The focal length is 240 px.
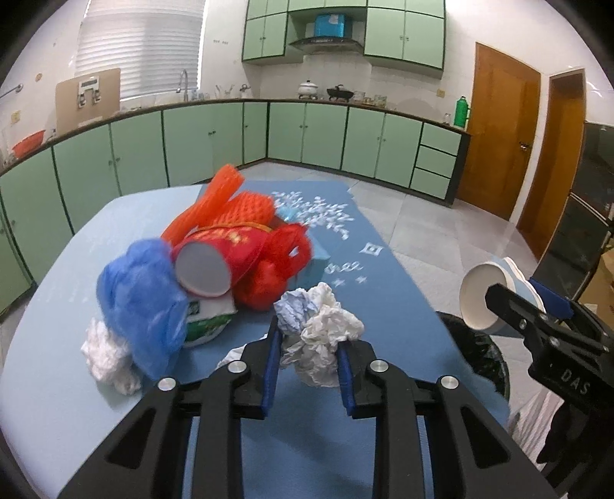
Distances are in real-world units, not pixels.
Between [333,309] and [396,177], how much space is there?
225.4 cm

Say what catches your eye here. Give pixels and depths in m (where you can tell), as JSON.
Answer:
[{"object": "crumpled white tissue wad", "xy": [319, 337], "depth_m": 0.098}, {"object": "green-printed packet", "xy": [207, 326], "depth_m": 0.171}, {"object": "blue plastic bag", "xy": [142, 303], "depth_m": 0.109}, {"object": "red cup", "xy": [215, 265], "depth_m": 0.160}, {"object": "blue table", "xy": [50, 384]}]

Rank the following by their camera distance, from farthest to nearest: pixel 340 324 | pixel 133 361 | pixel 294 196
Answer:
pixel 294 196 → pixel 133 361 → pixel 340 324

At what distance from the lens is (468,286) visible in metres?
0.133

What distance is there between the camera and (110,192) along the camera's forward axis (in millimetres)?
1095

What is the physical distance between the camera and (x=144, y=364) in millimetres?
109

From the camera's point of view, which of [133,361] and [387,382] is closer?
[387,382]

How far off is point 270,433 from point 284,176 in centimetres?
219.3

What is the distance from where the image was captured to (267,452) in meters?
0.114

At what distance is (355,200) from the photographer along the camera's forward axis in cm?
175.6

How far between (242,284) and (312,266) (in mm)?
64

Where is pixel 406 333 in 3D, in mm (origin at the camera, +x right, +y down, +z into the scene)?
(94, 68, 202)

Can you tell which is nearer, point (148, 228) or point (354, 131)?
point (148, 228)

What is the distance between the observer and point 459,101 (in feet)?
4.623

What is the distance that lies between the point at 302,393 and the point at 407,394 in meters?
0.114

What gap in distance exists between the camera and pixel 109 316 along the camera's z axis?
0.110 m

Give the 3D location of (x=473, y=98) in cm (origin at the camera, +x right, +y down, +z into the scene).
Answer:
(175.6, -172.1, 155.0)

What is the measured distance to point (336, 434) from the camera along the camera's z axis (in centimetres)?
12.8
